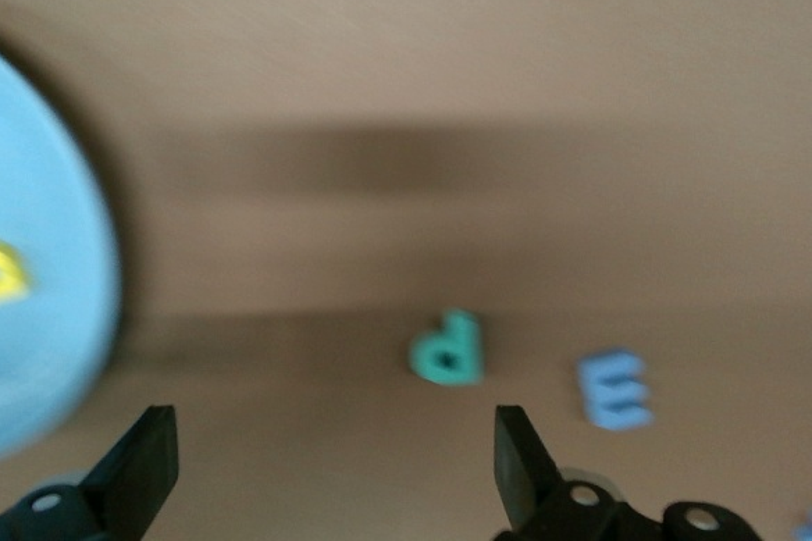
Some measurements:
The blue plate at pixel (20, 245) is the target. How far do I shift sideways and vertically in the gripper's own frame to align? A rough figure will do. left 14 centimeters / up 4 centimeters
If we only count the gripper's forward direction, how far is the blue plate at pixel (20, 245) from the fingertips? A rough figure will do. 7 centimeters
